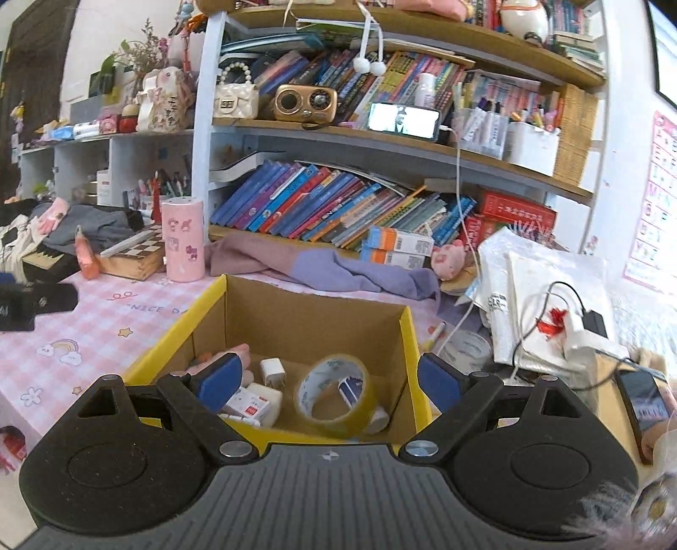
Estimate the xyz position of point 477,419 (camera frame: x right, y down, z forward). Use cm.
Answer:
(3.6, 3.3, 6.6)

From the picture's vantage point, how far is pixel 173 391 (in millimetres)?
77

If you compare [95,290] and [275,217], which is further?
[275,217]

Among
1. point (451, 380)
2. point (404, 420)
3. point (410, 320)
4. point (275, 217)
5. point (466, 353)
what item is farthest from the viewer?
point (275, 217)

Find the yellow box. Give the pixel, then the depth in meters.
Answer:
[413, 339], 0.305 meters

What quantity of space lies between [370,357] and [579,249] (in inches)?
22.19

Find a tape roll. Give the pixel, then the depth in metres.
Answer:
(337, 396), 0.364 metres

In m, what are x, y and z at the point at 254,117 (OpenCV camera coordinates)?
(-0.166, -0.368, 0.627)

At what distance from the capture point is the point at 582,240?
53.4 cm

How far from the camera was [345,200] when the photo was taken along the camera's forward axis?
706 mm

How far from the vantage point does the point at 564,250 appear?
575mm

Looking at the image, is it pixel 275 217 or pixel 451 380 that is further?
pixel 275 217

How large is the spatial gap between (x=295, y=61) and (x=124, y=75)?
83.4 centimetres

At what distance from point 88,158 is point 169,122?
69.6cm

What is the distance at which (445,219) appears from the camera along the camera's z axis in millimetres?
677

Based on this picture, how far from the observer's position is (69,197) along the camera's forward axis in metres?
0.92

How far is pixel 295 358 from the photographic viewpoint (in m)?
0.41

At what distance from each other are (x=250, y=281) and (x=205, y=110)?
1.577 ft

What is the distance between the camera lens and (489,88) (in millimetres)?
543
